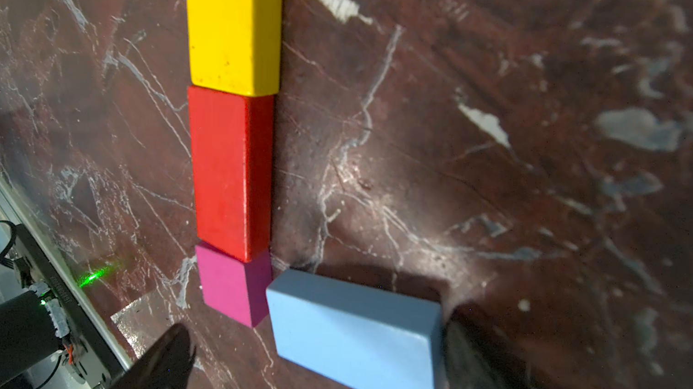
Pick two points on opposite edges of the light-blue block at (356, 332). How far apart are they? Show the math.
True size ~ 3.2 cm
Endpoints: (344, 384), (367, 287)
Size in pixels = sqrt((367 - 344)**2 + (384 - 287)**2) = 100 px
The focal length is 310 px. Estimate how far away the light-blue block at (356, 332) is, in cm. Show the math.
Depth = focal length * true size / size in pixels = 310 * 3.2 / 100 = 9.9 cm
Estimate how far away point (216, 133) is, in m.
0.11
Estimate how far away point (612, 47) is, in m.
0.06
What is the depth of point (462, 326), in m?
0.09
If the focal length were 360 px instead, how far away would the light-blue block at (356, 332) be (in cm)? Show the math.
Depth = focal length * true size / size in pixels = 360 * 3.2 / 100 = 11.5 cm
